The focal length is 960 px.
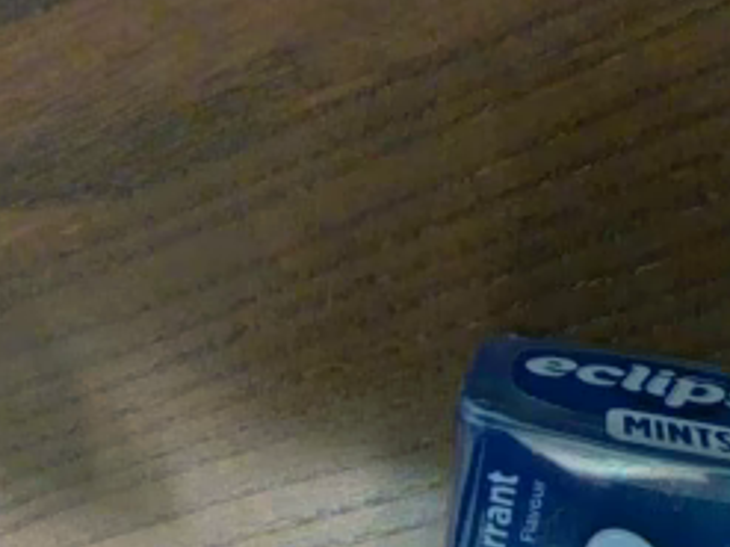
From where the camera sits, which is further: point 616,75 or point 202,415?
point 202,415

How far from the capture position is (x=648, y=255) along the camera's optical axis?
9.6cm

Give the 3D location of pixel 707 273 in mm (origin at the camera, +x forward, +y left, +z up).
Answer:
(95, -35, 0)

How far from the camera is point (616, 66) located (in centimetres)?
9.2

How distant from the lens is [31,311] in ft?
0.379

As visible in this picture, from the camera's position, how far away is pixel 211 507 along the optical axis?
11.6 centimetres

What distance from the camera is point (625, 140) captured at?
0.309ft

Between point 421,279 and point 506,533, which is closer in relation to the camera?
point 506,533

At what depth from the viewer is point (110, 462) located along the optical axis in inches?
4.65

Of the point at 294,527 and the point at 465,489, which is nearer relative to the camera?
the point at 465,489

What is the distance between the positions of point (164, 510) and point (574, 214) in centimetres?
6.0

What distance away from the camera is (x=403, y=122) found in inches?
3.91

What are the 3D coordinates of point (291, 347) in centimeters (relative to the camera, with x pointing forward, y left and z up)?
(10.9, 0.8, -0.8)

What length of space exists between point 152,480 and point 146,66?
0.047 m

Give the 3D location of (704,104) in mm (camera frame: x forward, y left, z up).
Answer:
(91, -33, 17)

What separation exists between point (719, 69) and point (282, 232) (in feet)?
0.157

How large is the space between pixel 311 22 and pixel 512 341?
1.47 inches

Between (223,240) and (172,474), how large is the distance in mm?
29

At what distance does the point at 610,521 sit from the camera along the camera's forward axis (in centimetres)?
7.9

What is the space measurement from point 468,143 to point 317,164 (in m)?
0.016

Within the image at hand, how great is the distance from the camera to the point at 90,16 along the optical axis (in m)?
0.105
